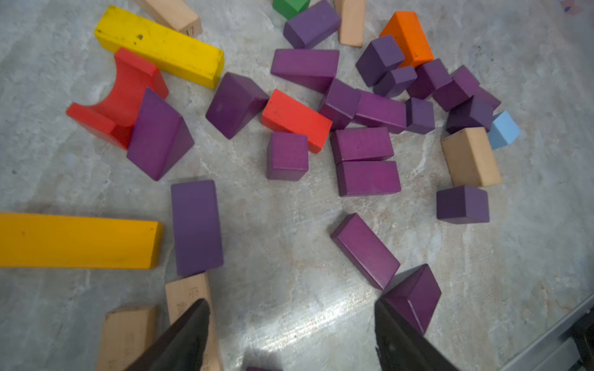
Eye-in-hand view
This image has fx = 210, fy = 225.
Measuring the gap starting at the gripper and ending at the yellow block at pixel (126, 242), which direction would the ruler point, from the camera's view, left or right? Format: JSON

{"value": "left"}

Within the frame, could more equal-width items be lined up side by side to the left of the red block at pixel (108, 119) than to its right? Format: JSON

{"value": "no"}

